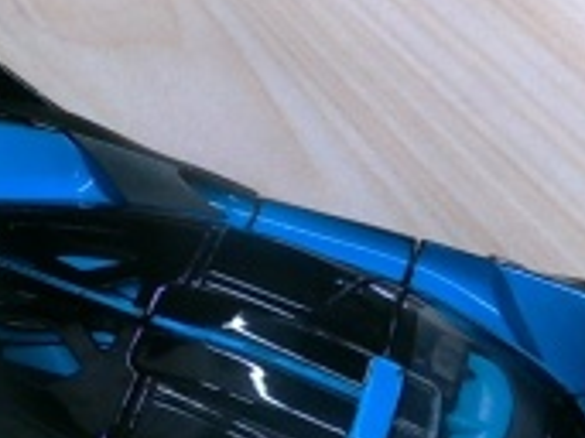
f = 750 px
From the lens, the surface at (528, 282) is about 0.107 meters away.
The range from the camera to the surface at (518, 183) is 0.150 meters.
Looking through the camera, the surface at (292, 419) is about 0.085 meters away.
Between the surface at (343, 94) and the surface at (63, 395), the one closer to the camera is the surface at (63, 395).
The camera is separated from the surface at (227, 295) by 0.093 meters.
